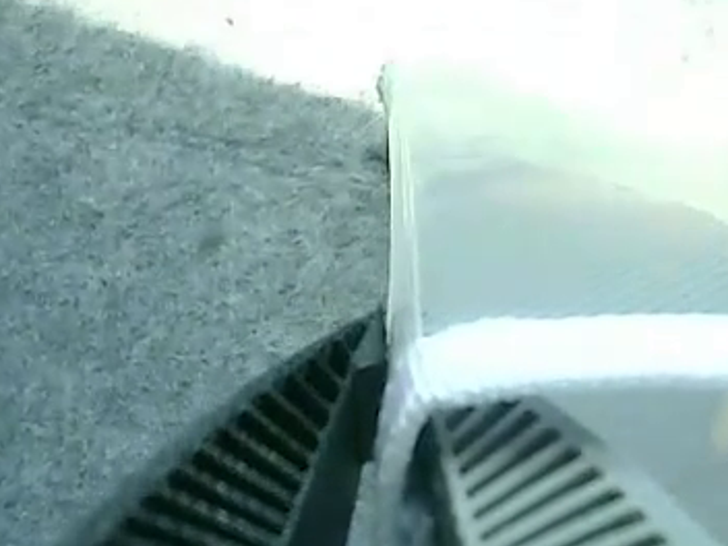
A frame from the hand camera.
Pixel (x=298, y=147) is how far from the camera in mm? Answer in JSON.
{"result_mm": 310}
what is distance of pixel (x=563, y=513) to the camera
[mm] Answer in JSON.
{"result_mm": 93}
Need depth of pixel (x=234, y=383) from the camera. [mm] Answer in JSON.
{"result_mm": 284}
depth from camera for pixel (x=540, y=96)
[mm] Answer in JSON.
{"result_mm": 304}
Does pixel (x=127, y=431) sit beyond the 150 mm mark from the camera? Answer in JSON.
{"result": true}
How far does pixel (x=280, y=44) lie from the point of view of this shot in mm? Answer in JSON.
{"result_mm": 326}
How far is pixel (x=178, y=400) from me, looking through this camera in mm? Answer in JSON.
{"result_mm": 285}
